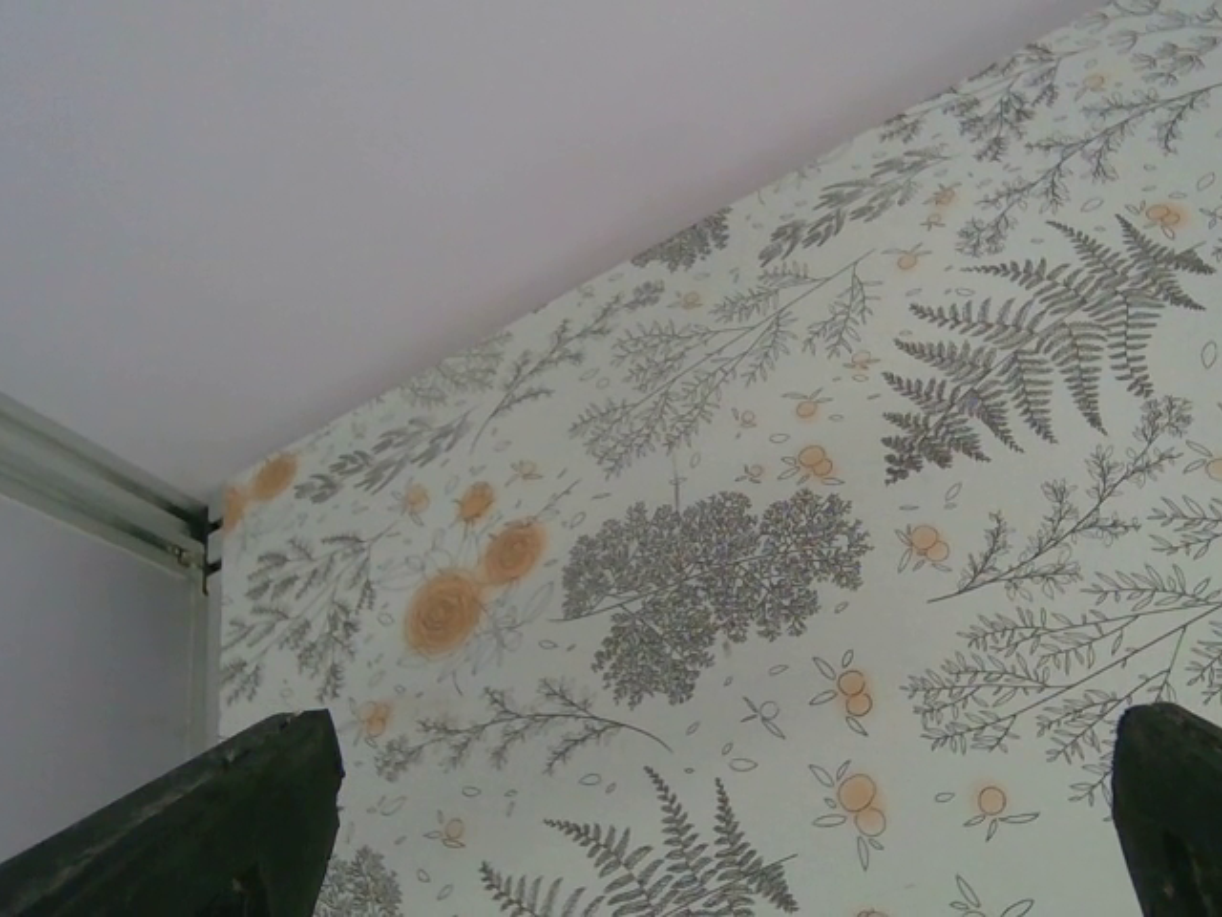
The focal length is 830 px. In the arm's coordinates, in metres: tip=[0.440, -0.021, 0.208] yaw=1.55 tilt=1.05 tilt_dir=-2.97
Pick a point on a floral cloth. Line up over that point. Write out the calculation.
Floral cloth: pixel (1003, 447)
Going straight down, the gripper lands at: (928, 908)
Gap right in the image ≈ 0.052 m
Gap up in the image ≈ 0.156 m
Image right, in the arm's axes = (cos(yaw), sin(yaw)) = (cos(1.55), sin(1.55)) = (0.021, 1.000)
Image up, in the arm's axes = (-sin(yaw), cos(yaw)) = (-1.000, 0.021)
Move = gap right × image right + gap up × image up = 0.052 × (0.021, 1.000) + 0.156 × (-1.000, 0.021) = (-0.155, 0.055) m
New position = tip + move = (0.440, -0.021) + (-0.155, 0.055) = (0.285, 0.034) m
Distance to move = √((-0.155)² + 0.055²) = 0.164 m
Already lined up (within 0.02 m)? 0.164 ≥ 0.02, so no
